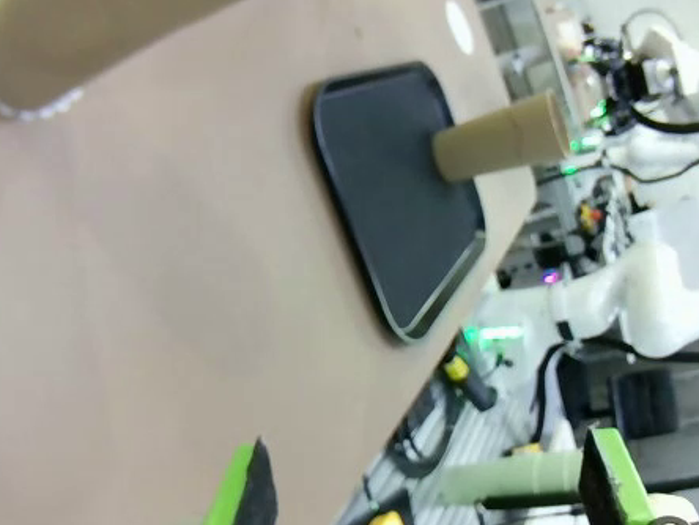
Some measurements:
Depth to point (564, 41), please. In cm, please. 209.8
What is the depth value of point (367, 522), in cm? 68.1
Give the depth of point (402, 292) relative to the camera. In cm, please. 56.4
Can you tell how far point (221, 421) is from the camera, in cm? 34.1
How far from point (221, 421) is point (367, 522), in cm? 42.3
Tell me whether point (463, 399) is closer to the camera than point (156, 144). nope
